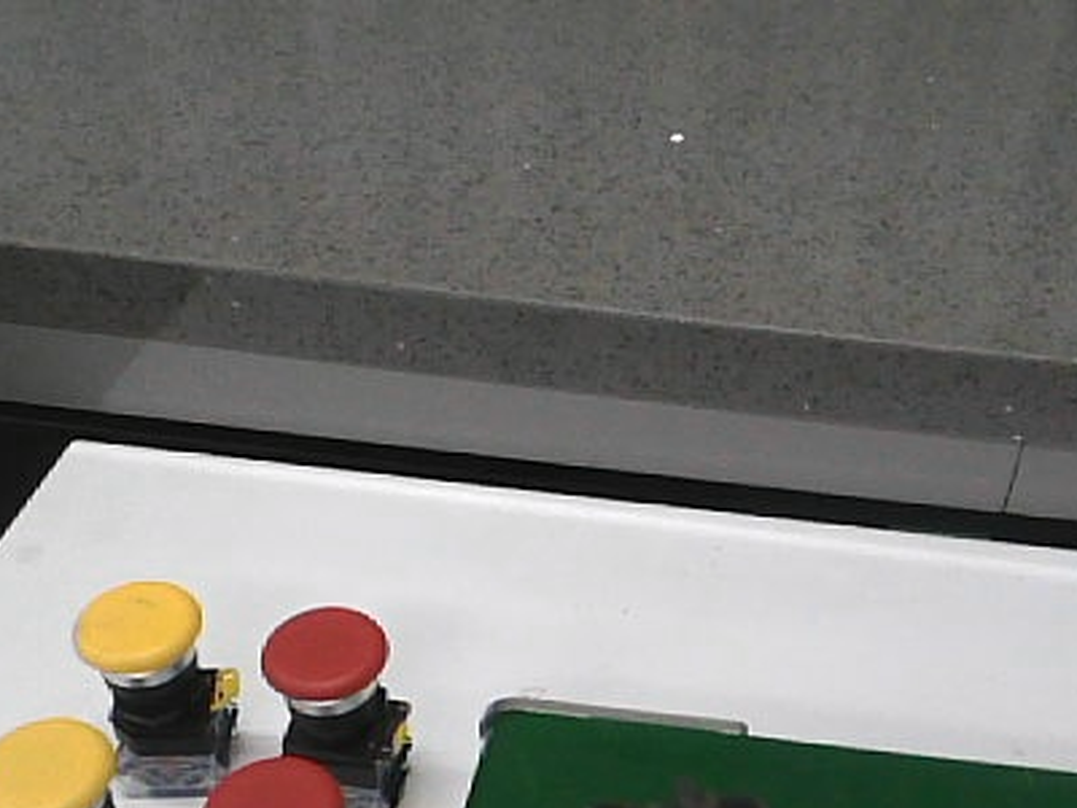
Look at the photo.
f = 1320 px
If x were measured rightward from the left edge, which of the red button located at 324,653 and the image centre would have the higher x, the object or the centre?
the centre

Is the strip of image to the left of the red button located at 324,653 wider than the strip to its right?
no

